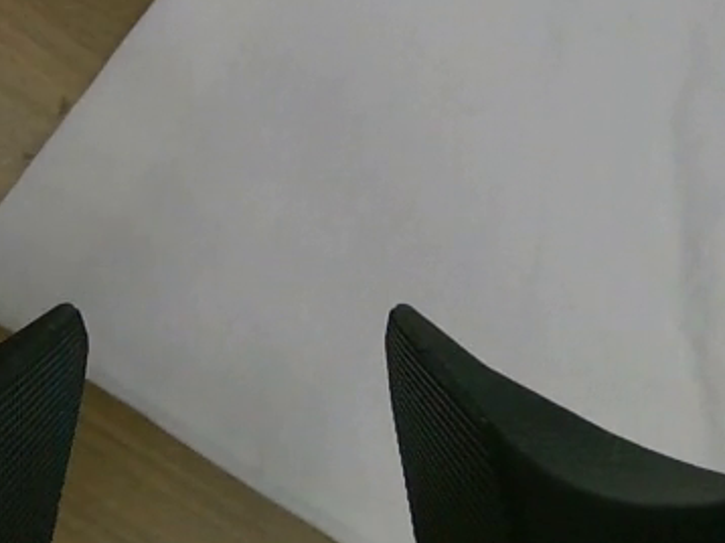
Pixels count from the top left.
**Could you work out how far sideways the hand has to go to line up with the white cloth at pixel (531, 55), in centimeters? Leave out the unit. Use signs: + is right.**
+9.2

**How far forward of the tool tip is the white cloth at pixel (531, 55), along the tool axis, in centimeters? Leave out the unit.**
12.4

